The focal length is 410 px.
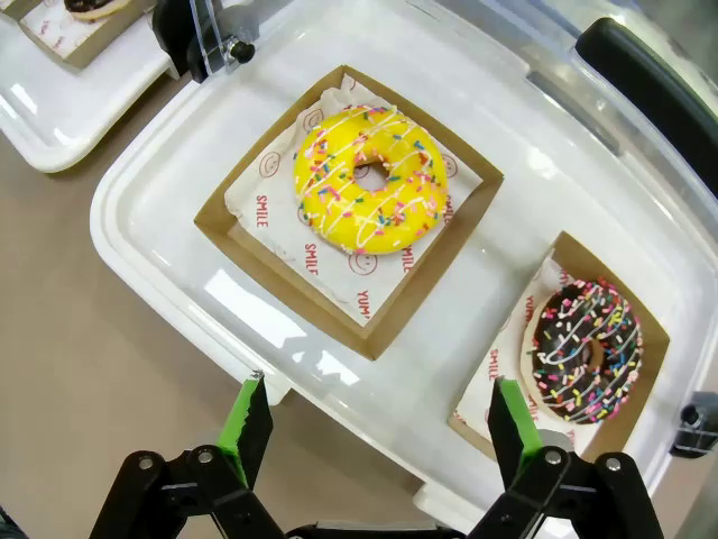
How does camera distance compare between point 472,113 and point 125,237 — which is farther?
point 472,113

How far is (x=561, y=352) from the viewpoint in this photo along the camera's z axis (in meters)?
0.22

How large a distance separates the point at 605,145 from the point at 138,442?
411 millimetres

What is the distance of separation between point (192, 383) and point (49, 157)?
0.19 metres

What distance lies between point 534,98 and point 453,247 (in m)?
0.16

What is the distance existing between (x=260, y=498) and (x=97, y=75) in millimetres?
339

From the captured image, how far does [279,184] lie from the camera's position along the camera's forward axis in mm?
251

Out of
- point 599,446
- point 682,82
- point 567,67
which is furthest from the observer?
point 567,67

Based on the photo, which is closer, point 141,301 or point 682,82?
point 682,82

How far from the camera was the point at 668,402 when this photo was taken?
0.24 metres

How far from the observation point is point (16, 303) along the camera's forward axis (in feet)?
0.74

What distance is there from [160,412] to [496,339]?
219mm

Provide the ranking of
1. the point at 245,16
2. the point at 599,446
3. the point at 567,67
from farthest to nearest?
the point at 567,67 → the point at 599,446 → the point at 245,16

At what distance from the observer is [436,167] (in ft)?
0.77

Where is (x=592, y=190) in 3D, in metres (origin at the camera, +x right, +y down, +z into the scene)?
(0.186, -0.069, 0.282)

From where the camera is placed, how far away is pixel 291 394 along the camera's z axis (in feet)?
0.79

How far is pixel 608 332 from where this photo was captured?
0.741ft

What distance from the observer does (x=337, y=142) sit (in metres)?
0.23

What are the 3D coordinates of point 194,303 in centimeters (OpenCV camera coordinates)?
(-9.4, 1.5, 22.0)

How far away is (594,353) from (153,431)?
291 millimetres

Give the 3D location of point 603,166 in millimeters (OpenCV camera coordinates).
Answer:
(200, -91, 285)

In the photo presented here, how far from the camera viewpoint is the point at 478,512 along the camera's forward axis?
217mm

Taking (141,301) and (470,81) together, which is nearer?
(141,301)
